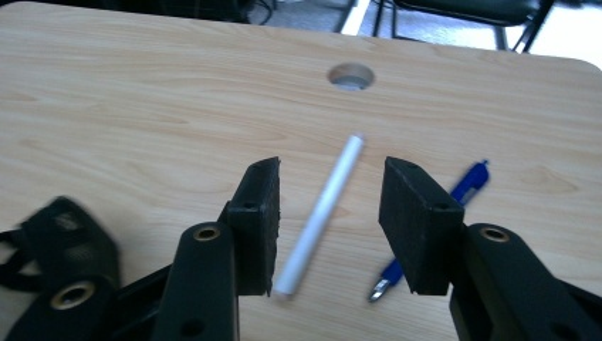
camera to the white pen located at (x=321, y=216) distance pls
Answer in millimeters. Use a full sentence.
The z-distance from the camera to the white pen located at (x=321, y=216) is 213 mm.
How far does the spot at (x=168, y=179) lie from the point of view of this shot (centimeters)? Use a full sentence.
The spot at (x=168, y=179) lies at roughly 25.2 cm from the camera.
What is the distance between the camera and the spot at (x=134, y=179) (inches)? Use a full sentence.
Relative to the camera, the spot at (x=134, y=179) sits at a depth of 10.0 in.
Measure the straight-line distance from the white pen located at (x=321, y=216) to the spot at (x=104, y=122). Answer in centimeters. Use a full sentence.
The vector from the white pen located at (x=321, y=216) to the spot at (x=104, y=122) has a length of 23.5 cm.
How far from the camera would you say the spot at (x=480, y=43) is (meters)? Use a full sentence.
The z-distance from the camera to the spot at (x=480, y=43) is 1.338 m.
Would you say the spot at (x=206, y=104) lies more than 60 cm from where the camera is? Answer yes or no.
no
